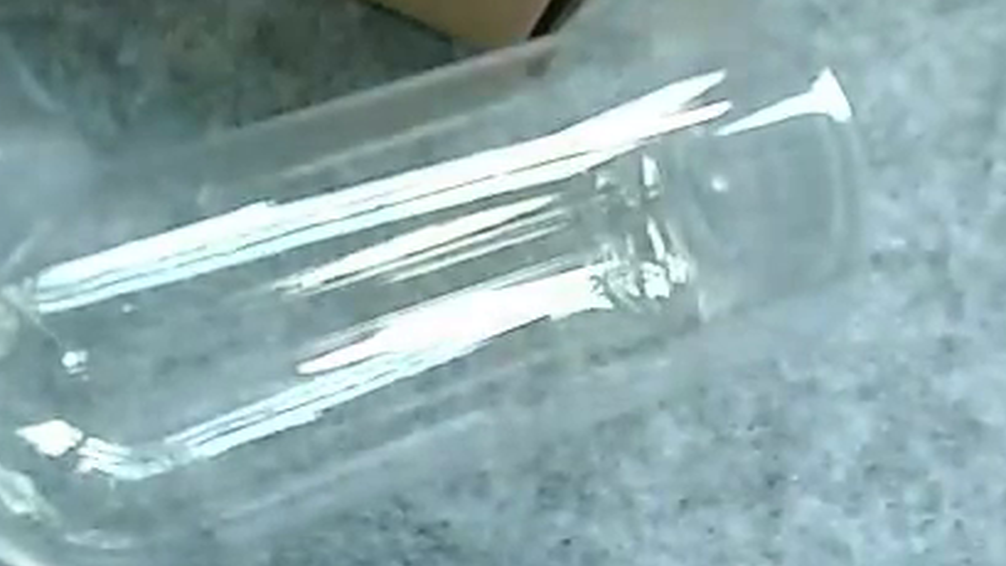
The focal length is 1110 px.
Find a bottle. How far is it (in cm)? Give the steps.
Pixel: (170, 355)
Edge pixels: (267, 124), (347, 501)
Size in the image = √((347 − 267)² + (501 − 124)²) = 385 px
Physical size ≈ 4.9 cm
Depth = focal length × physical size / size in the image = 1110 × 4.9 / 385 = 14.1 cm
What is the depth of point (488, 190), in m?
0.143
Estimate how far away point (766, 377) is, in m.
0.144
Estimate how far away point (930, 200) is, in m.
0.149
